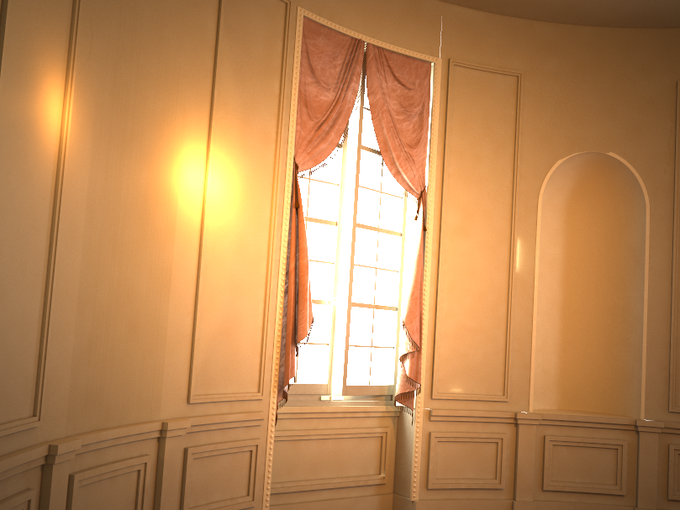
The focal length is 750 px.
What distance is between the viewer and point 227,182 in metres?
4.81

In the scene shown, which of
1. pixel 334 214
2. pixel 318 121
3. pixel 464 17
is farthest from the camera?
pixel 464 17

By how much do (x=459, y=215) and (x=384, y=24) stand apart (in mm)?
1648

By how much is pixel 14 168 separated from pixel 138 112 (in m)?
1.21

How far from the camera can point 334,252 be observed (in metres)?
5.82

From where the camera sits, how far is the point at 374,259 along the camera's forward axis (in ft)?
19.6

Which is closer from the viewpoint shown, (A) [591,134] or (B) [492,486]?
(B) [492,486]

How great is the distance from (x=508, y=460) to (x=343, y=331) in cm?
181

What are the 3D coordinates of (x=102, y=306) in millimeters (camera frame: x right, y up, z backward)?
(-1192, -259, -3760)

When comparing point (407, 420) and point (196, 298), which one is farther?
point (407, 420)

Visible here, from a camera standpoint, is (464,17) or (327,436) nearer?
(327,436)

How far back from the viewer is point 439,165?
6145 millimetres

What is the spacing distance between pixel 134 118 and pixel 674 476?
5.04 m

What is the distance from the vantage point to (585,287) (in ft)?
22.1

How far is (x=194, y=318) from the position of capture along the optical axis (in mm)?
4539

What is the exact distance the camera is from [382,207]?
6.07 metres

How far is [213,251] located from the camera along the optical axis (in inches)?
185

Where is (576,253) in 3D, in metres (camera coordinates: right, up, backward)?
(2.16, 0.01, -6.79)

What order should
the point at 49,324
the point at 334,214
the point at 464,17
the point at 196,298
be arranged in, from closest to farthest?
the point at 49,324
the point at 196,298
the point at 334,214
the point at 464,17

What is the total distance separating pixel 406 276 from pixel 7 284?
12.5 ft

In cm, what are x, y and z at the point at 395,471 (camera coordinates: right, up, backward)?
(46, -178, -608)

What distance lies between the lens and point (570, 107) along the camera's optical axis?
21.2 feet

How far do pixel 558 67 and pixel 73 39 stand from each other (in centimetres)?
445
